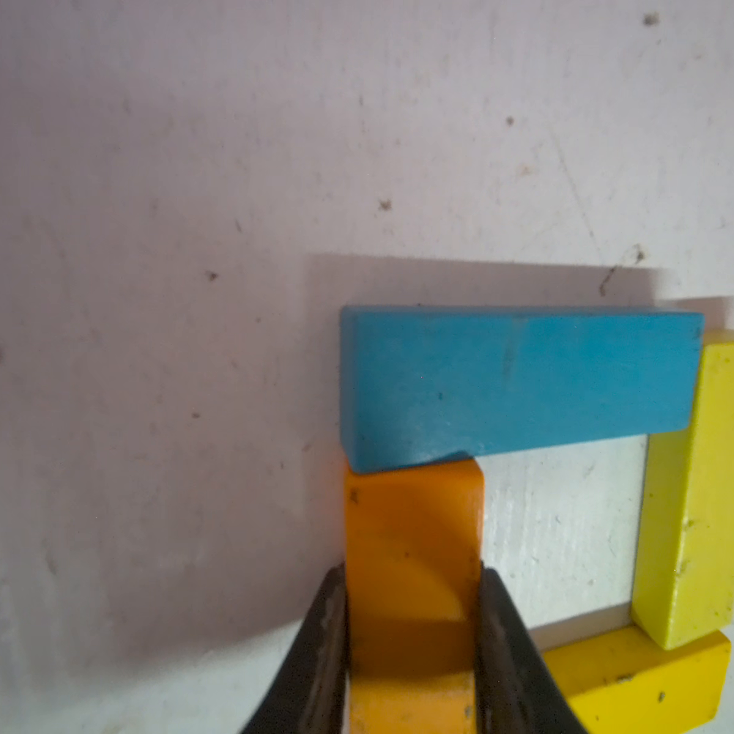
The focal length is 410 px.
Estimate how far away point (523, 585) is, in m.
0.12
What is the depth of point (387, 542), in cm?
8.2
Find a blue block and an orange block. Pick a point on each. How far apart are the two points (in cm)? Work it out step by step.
Blue block: at (462, 383), depth ~ 8.0 cm
Orange block: at (413, 511), depth ~ 8.1 cm
Gap in the image plane ~ 2.5 cm
Depth gap = 8.1 - 8.0 = 0.1 cm
Straight-line distance = sqrt(gap in the image plane**2 + depth gap**2) = sqrt(2.5**2 + 0.1**2) = 2.5 cm
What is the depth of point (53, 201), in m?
0.07
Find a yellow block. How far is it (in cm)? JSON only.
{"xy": [703, 462], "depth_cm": 11.2}
